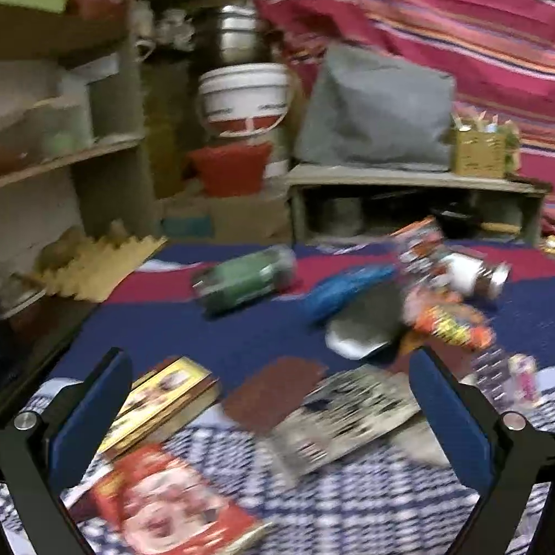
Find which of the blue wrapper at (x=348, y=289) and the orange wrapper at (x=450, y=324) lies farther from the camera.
That's the blue wrapper.
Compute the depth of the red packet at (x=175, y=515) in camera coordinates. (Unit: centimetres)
That's 16.0 centimetres.
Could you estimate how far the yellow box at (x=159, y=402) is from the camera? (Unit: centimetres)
Roughly 25.3 centimetres.
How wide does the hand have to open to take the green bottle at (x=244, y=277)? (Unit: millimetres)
roughly 58 millimetres
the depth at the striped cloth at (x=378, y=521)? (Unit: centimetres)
Maybe 15.8 centimetres.
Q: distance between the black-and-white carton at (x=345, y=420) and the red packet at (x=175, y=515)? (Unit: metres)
My estimate is 0.135 metres.
